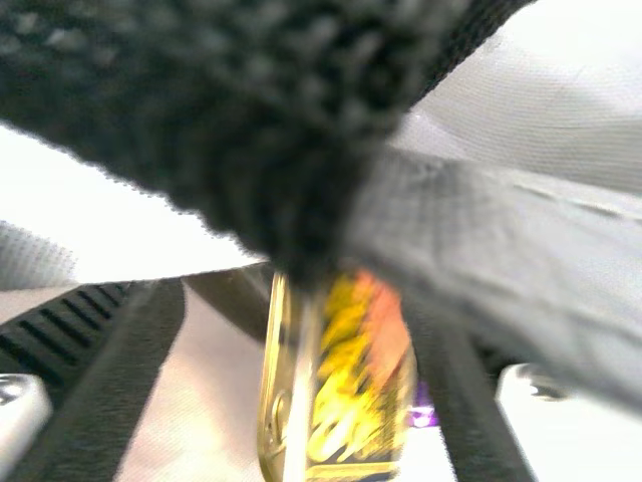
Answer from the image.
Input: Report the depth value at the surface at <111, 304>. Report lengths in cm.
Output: 8.8 cm
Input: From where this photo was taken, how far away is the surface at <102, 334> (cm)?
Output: 8.0 cm
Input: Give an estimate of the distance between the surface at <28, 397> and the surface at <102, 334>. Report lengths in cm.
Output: 1.8 cm
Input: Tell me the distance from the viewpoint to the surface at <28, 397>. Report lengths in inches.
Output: 2.5 in
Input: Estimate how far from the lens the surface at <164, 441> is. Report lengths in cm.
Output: 22.4 cm
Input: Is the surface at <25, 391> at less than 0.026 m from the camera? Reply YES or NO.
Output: NO
